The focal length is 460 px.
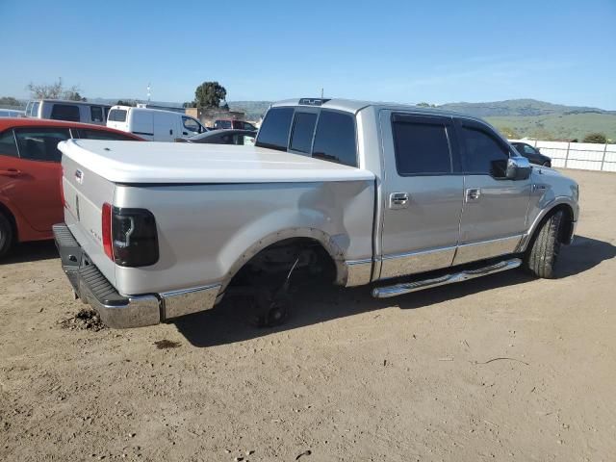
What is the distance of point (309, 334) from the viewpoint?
12.9 feet

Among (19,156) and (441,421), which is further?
(19,156)

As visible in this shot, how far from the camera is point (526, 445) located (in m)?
2.74

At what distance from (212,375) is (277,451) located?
87 cm

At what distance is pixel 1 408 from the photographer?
2.73 m

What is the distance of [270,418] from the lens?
2830 mm

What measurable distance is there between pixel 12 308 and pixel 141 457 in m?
2.39

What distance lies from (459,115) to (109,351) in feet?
12.4

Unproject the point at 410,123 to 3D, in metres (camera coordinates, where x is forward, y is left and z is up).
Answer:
(4.16, -0.92, 0.96)

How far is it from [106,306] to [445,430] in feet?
7.22

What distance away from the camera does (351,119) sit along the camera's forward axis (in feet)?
13.0

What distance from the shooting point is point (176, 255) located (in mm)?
2920

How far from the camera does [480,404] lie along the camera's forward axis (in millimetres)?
3113

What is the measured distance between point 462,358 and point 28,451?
2995 millimetres

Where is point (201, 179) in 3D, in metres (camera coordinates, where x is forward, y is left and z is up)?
(2.89, 0.66, 0.32)

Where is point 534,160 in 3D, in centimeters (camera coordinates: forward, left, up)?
(2128, -1040, 325)

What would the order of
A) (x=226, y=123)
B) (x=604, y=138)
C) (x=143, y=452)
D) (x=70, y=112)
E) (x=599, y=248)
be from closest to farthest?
(x=143, y=452), (x=599, y=248), (x=70, y=112), (x=226, y=123), (x=604, y=138)

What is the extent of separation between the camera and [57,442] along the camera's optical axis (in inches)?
98.3

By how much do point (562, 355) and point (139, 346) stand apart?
11.2ft

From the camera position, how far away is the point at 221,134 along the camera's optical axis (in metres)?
11.5

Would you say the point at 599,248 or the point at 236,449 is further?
the point at 599,248

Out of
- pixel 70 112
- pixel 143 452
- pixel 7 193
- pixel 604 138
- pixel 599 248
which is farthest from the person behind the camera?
pixel 604 138

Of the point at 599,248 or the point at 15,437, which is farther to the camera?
the point at 599,248
